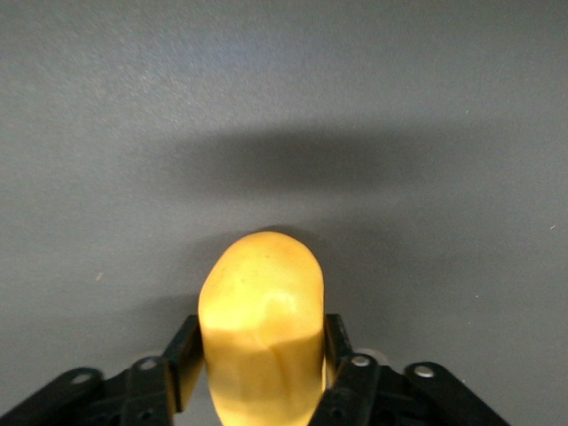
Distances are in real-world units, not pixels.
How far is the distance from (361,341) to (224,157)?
121 millimetres

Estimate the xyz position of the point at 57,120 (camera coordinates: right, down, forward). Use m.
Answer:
(-0.098, -0.041, 0.146)

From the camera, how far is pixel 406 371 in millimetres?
110

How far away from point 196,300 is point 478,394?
0.176m

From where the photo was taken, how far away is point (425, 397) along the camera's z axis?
0.318 ft

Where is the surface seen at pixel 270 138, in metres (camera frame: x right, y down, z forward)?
(-0.007, -0.036, 0.156)

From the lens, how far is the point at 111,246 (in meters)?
0.162

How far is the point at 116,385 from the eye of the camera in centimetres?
11.1

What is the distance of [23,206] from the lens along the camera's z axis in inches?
6.04

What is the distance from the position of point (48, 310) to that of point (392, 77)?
197mm

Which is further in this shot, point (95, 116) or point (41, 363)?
point (41, 363)

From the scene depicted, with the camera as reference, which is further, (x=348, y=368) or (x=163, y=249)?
(x=163, y=249)

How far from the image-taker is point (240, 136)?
0.154 m

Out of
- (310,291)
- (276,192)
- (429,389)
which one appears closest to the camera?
(429,389)

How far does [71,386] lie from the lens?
102 millimetres

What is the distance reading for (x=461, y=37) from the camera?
5.98 inches

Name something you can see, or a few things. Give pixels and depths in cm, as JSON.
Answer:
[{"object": "potato", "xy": [263, 285], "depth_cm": 13.3}]

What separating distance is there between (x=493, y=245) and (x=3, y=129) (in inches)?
9.32
